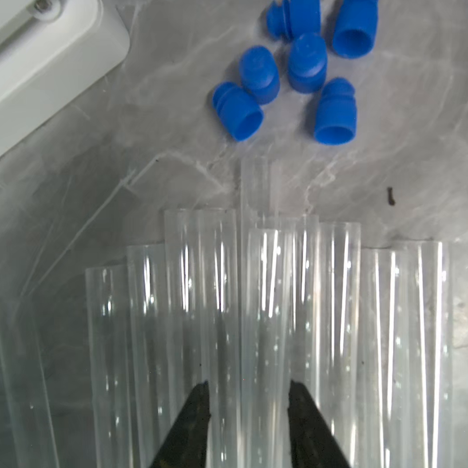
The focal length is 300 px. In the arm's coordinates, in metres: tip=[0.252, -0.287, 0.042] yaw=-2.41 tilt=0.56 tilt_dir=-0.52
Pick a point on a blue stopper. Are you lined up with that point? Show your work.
Blue stopper: at (354, 34)
Where the gripper would land: (269, 362)
Error right in the image: about 0.035 m
Error up in the image: about 0.120 m
Image right, in the arm's axes = (cos(yaw), sin(yaw)) = (cos(-2.41), sin(-2.41)) = (-0.744, -0.668)
Image up, in the arm's axes = (-sin(yaw), cos(yaw)) = (0.668, -0.744)
Move = error right * image right + error up * image up = 0.035 * (-0.744, -0.668) + 0.120 * (0.668, -0.744) = (0.054, -0.113) m
Target = tip + move = (0.252, -0.287) + (0.054, -0.113) = (0.306, -0.400) m
Length of the move = sqrt(0.054^2 + (-0.113)^2) = 0.125 m
Lined up (within 0.02 m)? 0.125 >= 0.02, so no
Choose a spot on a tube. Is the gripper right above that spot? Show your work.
Tube: at (117, 466)
Where the gripper would land: (269, 362)
Error right in the image: about -0.072 m
Error up in the image: about -0.049 m
Image right, in the arm's axes = (cos(yaw), sin(yaw)) = (cos(-2.41), sin(-2.41)) = (-0.744, -0.668)
Image up, in the arm's axes = (-sin(yaw), cos(yaw)) = (0.668, -0.744)
Move = error right * image right + error up * image up = -0.072 * (-0.744, -0.668) + (-0.049) * (0.668, -0.744) = (0.021, 0.085) m
Target = tip + move = (0.252, -0.287) + (0.021, 0.085) = (0.273, -0.202) m
Length of the move = sqrt(0.021^2 + 0.085^2) = 0.088 m
Lined up (within 0.02 m)? 0.088 >= 0.02, so no
